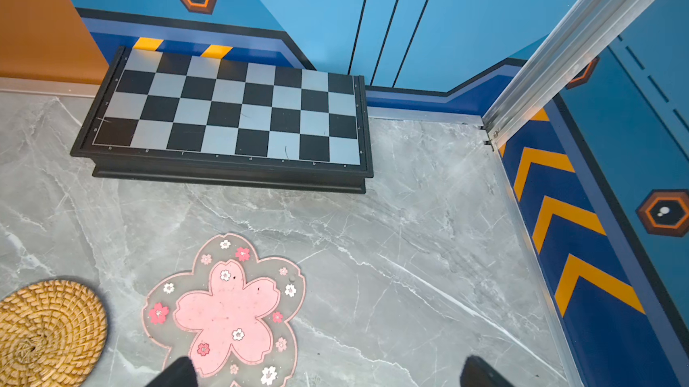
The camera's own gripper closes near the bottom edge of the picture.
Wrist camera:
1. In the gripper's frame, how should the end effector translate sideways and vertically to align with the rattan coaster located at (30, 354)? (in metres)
left 0.249 and down 0.115
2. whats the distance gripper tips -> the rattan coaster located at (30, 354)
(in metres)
0.291
